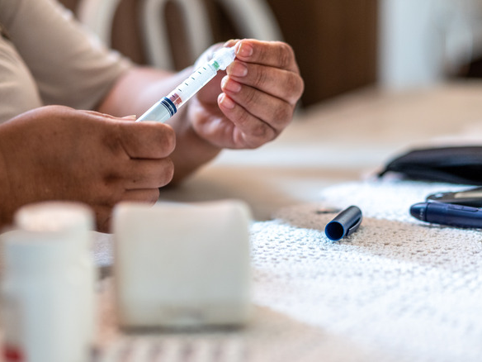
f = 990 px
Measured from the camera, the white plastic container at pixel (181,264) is 56 centimeters away.
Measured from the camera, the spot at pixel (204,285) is 57 centimeters away.
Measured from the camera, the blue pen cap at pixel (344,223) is 73 centimeters away.
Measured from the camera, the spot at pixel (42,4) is 92 centimeters away.
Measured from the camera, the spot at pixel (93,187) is 66 centimeters away.
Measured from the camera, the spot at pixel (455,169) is 89 centimeters away.
